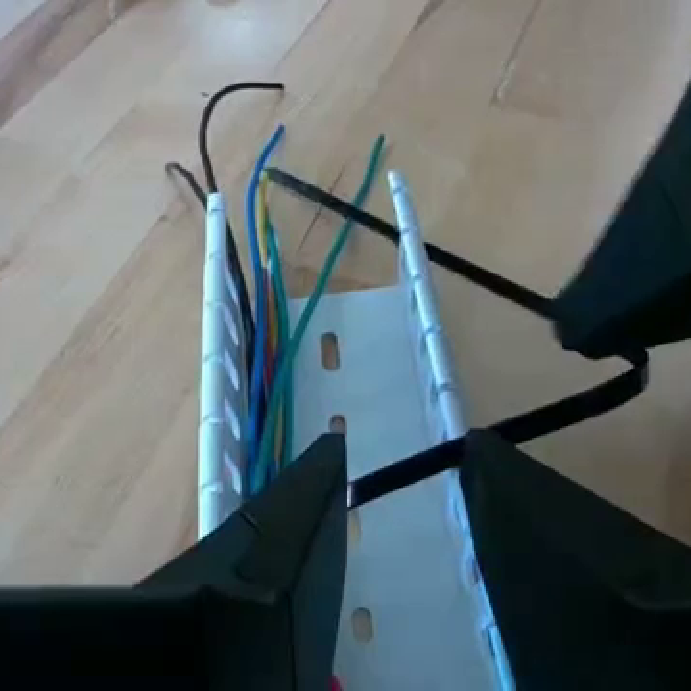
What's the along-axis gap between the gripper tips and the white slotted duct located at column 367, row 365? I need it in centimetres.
7.9 centimetres

